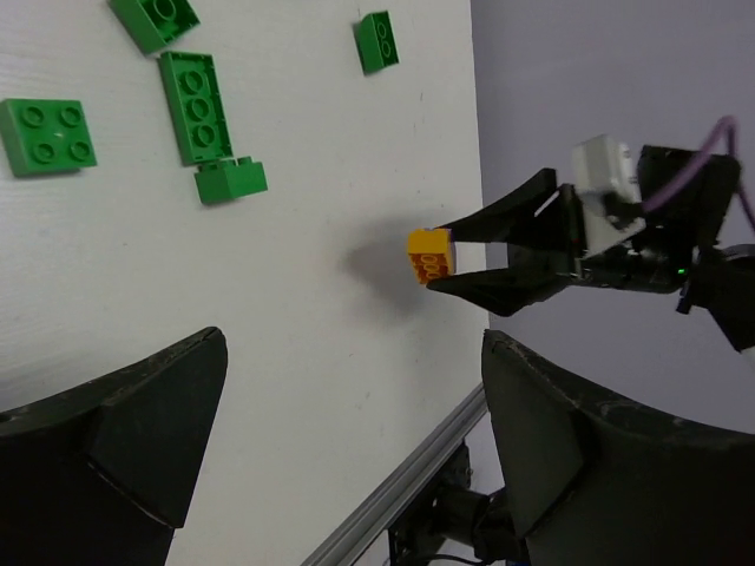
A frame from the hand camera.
Q: With respect to the small orange-yellow studded plastic brick located at x=431, y=247, where is the green brick located at x=45, y=135 in depth from the camera: farther or closer?
A: closer
Q: As seen in the frame, should the small orange-yellow studded plastic brick located at x=431, y=247 be carried up or down to reach the green brick located at x=45, y=135?
A: up
Q: Are my jaws positioned on the left of the long green lego located at x=229, y=179?
A: Nope.
